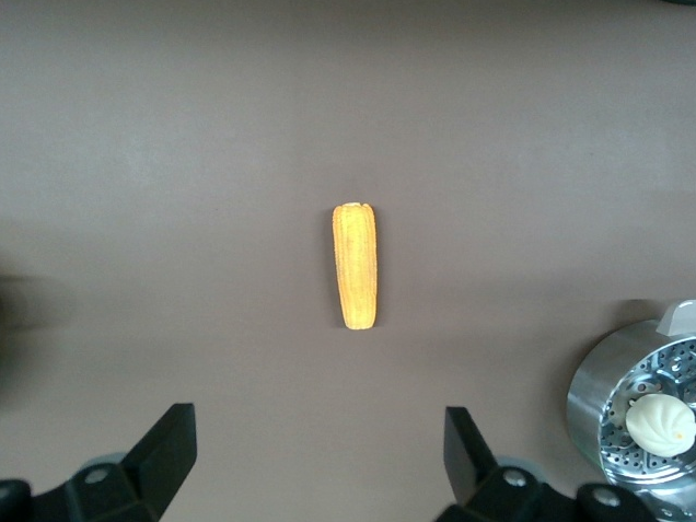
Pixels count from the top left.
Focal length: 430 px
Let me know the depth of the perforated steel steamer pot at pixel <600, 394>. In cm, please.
About 50.7 centimetres.
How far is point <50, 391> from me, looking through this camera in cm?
56.5 centimetres from the camera.
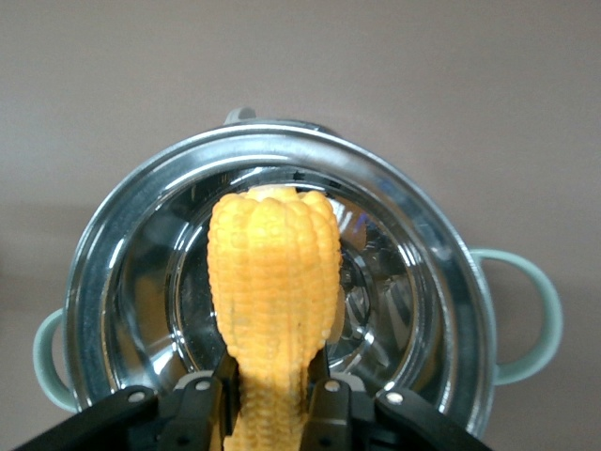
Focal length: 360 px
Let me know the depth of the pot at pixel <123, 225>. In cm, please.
About 21.3 centimetres.
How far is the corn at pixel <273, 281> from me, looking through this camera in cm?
12.2 centimetres from the camera.
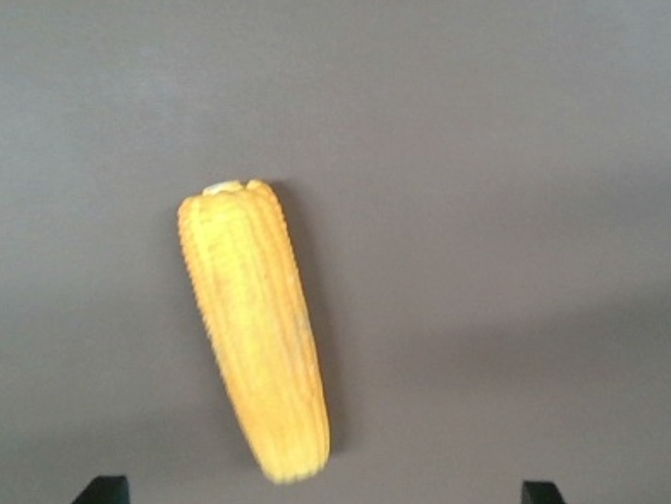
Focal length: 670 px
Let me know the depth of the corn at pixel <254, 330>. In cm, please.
About 32.2 centimetres.
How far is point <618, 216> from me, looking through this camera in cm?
34.4 centimetres from the camera.
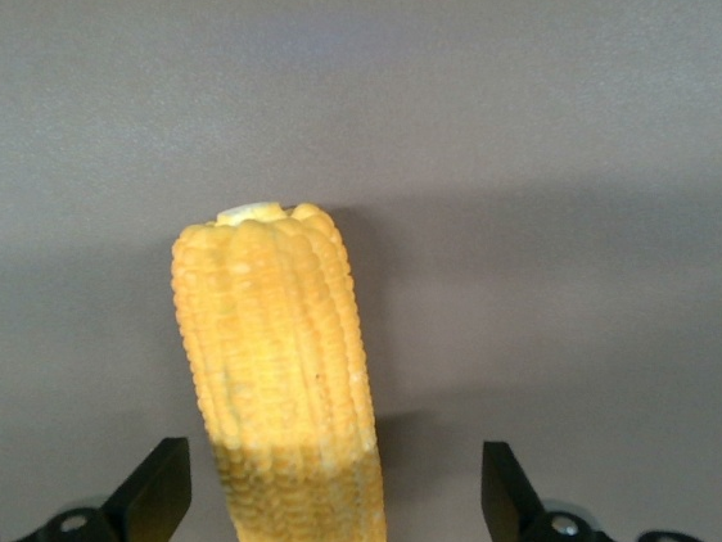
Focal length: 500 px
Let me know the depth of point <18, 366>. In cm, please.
About 18.1 centimetres.
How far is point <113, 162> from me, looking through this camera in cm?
16.6 centimetres from the camera.
